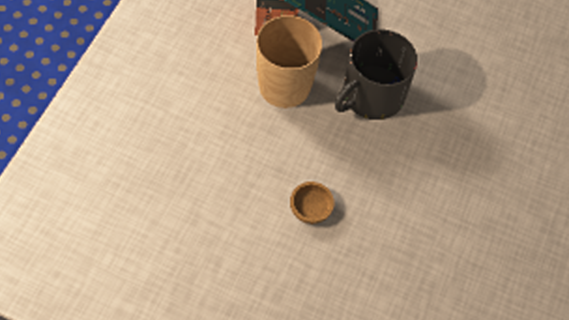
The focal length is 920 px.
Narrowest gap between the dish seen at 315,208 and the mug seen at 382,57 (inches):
3.7 inches
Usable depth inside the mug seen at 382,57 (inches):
3.0 inches
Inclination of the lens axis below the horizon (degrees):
62 deg
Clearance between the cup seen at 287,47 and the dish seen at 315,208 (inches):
4.3 inches
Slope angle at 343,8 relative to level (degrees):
37 deg
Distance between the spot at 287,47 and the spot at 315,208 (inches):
8.3 inches
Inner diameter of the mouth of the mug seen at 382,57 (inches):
3.1 inches
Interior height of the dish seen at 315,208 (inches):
0.5 inches
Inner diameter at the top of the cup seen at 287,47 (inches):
2.9 inches
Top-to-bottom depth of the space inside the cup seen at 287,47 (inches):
3.6 inches
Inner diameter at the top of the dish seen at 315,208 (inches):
1.7 inches
